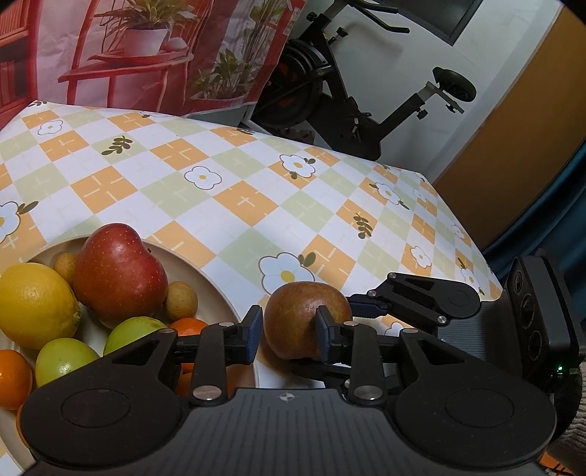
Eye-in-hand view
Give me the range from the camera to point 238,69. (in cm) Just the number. 91.0
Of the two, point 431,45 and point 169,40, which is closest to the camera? point 169,40
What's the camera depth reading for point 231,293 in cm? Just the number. 21.7
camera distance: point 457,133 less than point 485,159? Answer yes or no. no
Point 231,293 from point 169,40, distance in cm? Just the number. 77.3
